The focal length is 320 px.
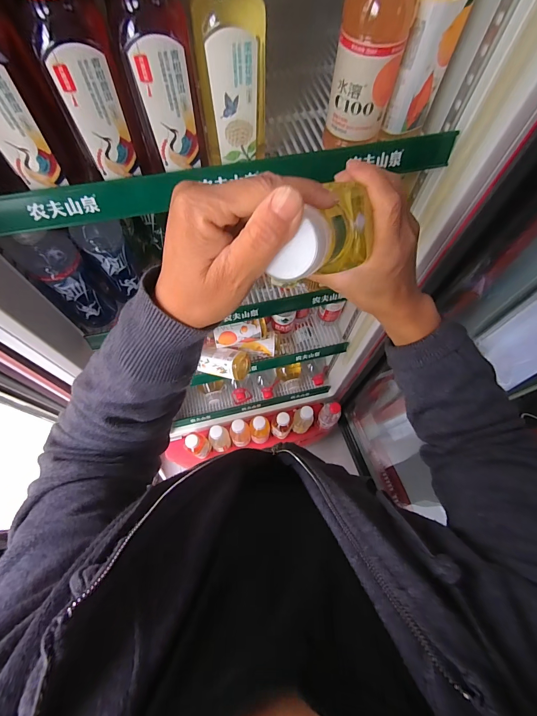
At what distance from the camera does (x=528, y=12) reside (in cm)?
28.3

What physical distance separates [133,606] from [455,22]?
0.535 m

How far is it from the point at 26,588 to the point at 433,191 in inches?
23.01

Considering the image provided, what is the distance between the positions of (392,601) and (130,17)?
44.3cm

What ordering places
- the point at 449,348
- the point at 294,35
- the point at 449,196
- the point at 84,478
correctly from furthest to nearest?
the point at 294,35 → the point at 449,196 → the point at 449,348 → the point at 84,478

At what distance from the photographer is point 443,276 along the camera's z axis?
457mm

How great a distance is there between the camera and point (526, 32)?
11.34 inches

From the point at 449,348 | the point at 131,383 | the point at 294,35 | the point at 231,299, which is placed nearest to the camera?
the point at 231,299

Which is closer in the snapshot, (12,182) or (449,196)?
(12,182)

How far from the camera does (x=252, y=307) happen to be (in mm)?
598

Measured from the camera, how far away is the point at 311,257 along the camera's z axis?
0.549 ft

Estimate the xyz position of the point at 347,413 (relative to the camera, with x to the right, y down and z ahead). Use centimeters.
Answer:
(28.4, 20.2, 115.4)

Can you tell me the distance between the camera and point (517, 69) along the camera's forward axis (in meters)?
0.303

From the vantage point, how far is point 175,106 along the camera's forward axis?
28.6 centimetres

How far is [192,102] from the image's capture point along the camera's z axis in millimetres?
291

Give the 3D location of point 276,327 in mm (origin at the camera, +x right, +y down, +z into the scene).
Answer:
(21, -79, 835)

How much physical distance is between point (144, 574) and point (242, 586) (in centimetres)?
6.1

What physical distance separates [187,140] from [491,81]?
0.317m

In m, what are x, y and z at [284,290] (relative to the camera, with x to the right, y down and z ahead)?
(0.031, -0.135, 0.637)

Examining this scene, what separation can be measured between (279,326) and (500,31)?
0.601 meters

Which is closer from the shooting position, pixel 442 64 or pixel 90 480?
pixel 90 480

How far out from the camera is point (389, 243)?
0.234m
